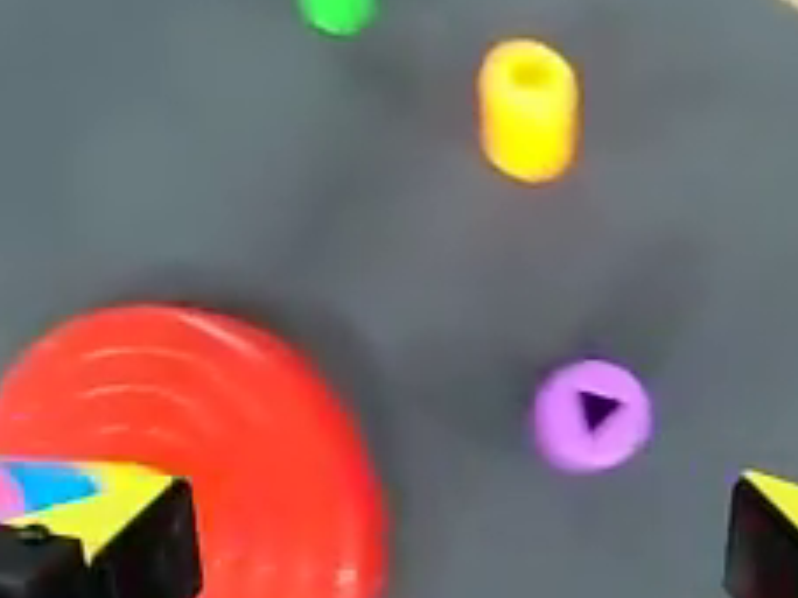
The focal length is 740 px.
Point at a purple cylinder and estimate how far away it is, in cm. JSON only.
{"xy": [589, 414], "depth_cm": 21.5}
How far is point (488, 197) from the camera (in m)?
0.287
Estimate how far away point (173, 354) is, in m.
0.248
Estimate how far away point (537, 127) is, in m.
0.259
